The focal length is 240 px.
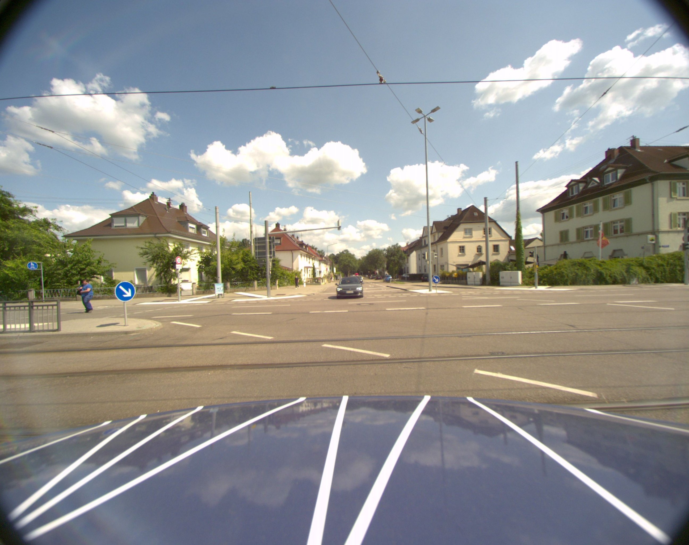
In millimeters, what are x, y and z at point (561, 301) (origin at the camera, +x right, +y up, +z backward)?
(9249, -1128, -10367)

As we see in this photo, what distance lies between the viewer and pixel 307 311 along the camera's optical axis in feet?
34.9

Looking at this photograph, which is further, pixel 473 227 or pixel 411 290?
pixel 473 227

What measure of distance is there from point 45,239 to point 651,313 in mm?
39527

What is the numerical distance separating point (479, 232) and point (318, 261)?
3837 cm

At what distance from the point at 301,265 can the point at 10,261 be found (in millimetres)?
31021

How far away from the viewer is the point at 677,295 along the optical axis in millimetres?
11314

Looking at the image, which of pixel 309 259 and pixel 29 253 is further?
pixel 309 259

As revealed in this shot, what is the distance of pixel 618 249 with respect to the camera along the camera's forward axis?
27.0m

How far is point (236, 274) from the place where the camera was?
26305 millimetres

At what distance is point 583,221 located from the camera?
100 ft

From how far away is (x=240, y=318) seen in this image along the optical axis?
9.02 meters

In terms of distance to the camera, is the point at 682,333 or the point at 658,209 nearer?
the point at 682,333

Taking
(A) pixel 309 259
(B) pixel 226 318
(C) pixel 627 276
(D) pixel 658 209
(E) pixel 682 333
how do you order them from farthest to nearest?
(A) pixel 309 259 > (D) pixel 658 209 > (C) pixel 627 276 > (B) pixel 226 318 > (E) pixel 682 333

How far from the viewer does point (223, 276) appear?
25.4 m

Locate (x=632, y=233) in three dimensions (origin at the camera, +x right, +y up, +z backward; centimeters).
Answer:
(3035, 436, -2561)

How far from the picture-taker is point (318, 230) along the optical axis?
20224 mm

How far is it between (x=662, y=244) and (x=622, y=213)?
4.82 metres

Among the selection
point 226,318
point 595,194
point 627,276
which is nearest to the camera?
point 226,318

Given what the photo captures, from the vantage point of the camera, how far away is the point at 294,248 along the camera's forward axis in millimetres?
42421

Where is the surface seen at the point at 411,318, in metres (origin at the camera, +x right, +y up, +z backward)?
(2.15, -1.42, -7.96)

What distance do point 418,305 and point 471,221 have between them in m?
37.6

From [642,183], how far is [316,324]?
121 feet
